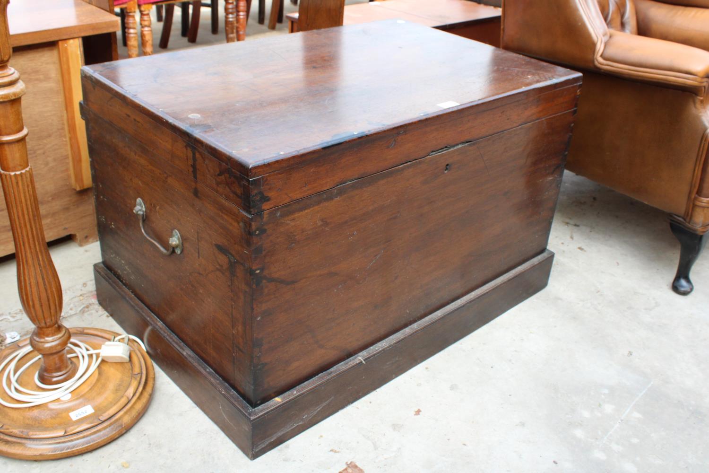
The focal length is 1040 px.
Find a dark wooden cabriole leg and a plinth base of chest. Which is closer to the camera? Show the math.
Dark wooden cabriole leg: pixel (686, 256), depth: about 277.1 cm
Plinth base of chest: pixel (331, 381), depth: about 226.8 cm
Depths: 226.8 < 277.1
Answer: plinth base of chest
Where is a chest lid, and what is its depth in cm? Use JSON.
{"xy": [320, 91], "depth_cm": 227.2}
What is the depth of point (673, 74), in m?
2.528
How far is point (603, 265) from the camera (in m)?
2.944
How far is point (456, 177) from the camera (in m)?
2.327
